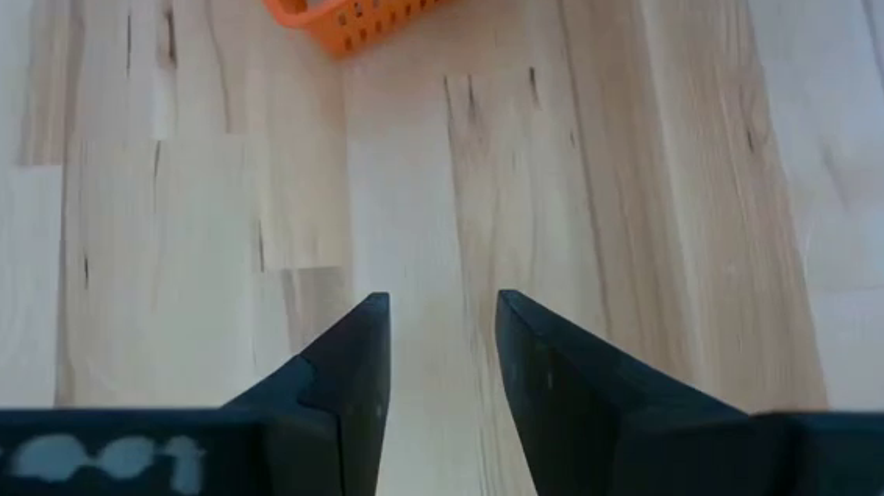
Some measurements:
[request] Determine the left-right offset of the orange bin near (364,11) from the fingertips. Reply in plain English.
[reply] 0.024 metres left or so.
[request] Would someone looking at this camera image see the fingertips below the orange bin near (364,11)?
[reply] Yes.
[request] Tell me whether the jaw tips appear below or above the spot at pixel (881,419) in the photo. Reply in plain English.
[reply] The jaw tips appear above the spot at pixel (881,419) in the photo.
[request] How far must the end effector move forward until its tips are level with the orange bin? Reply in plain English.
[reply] Close to 0.107 metres.
